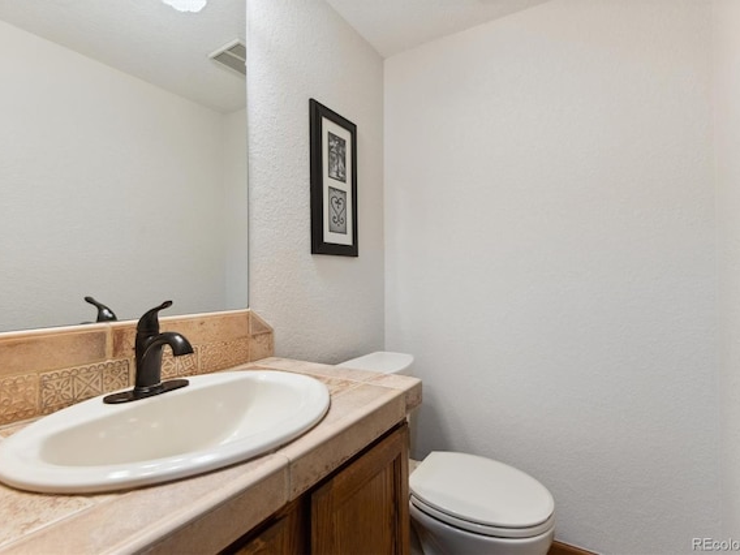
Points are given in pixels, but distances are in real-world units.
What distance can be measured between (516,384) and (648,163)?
99 cm

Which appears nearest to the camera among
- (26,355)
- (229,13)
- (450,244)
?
(26,355)

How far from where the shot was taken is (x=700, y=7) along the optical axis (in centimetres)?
124

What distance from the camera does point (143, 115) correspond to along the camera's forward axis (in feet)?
2.84

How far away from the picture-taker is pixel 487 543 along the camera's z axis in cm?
101

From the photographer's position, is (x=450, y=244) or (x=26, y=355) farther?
(x=450, y=244)

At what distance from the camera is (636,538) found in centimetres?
132

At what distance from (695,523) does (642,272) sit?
2.88 feet

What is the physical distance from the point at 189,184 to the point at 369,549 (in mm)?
996

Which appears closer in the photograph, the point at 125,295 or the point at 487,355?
the point at 125,295

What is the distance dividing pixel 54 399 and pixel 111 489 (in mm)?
411

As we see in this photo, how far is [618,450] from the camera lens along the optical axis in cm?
135

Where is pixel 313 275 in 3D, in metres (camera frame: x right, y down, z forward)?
(-0.22, -0.01, 1.36)

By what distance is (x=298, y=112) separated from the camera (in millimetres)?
1299

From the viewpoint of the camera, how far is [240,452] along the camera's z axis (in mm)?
462

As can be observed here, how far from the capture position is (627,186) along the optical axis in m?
1.35

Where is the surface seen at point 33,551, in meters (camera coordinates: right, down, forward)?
(-0.30, 0.24, 0.30)

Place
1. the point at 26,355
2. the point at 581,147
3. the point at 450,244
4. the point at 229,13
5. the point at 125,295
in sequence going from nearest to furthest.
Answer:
1. the point at 26,355
2. the point at 125,295
3. the point at 229,13
4. the point at 581,147
5. the point at 450,244

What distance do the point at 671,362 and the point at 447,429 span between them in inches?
35.7

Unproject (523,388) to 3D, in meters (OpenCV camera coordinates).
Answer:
(0.65, 0.47, 1.51)

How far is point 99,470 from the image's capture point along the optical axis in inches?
16.2

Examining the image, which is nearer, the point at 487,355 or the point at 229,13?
the point at 229,13

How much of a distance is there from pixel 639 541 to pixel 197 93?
7.02 ft
